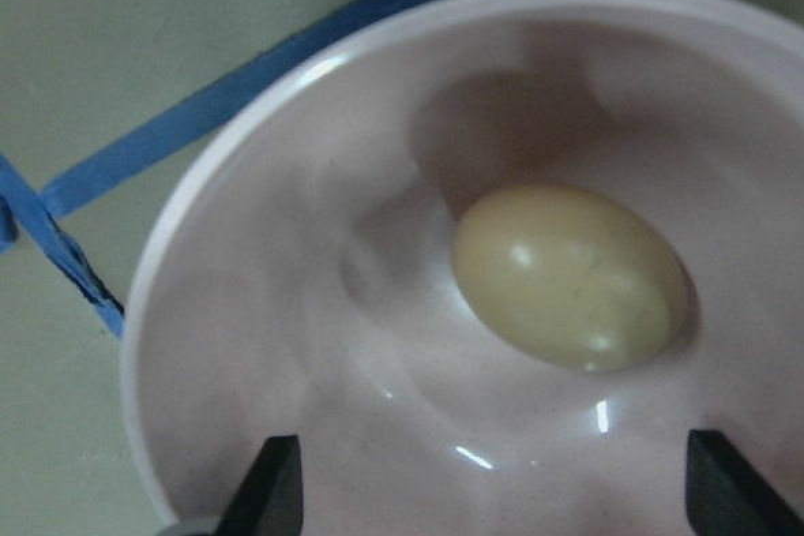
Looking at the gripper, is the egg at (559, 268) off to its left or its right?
right
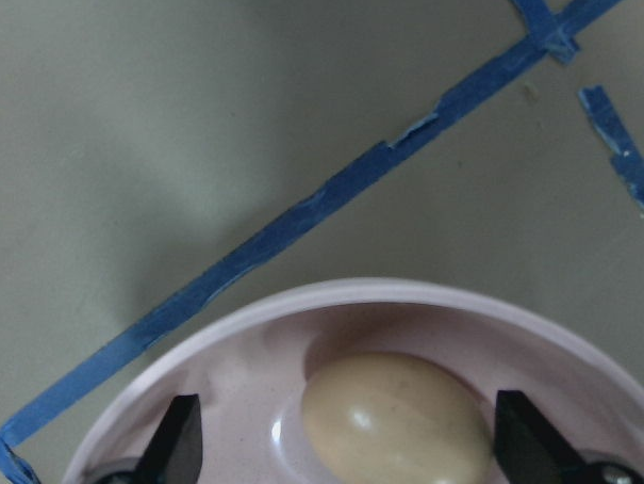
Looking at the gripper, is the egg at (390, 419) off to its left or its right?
right
